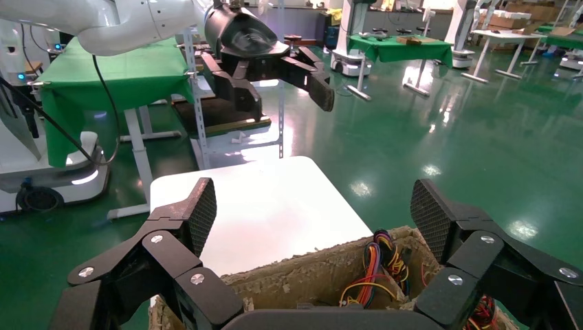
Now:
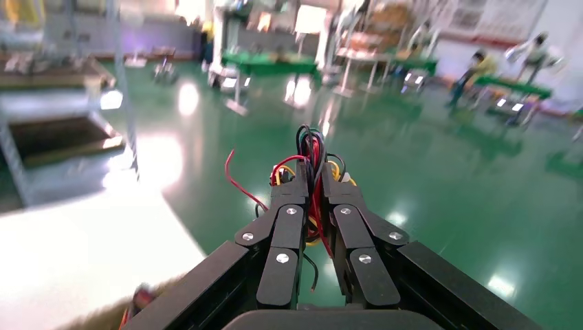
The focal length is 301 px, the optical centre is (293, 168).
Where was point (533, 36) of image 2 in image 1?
out of view
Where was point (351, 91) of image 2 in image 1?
[485, 76]
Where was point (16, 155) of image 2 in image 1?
[202, 123]
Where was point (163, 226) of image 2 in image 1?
[328, 193]
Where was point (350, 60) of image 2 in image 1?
[488, 40]
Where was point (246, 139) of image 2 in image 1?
[369, 123]
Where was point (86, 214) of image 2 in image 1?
[268, 175]
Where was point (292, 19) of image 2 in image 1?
out of view
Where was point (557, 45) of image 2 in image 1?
out of view
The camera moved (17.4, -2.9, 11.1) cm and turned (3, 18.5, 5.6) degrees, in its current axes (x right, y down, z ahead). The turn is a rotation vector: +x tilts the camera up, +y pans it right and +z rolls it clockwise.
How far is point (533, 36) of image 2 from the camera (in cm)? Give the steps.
In image 1: out of view, so can't triangulate
Estimated depth ≈ 524.1 cm
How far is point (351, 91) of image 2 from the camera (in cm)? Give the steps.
In image 1: (485, 76)
Lens distortion: small
Corrected for the turn = (485, 76) rotated by (-3, -18.5, -5.6) degrees = (359, 92)
Shift in x = 359 - 351 = 8 px, too small to triangulate
Estimated depth ≈ 476.5 cm
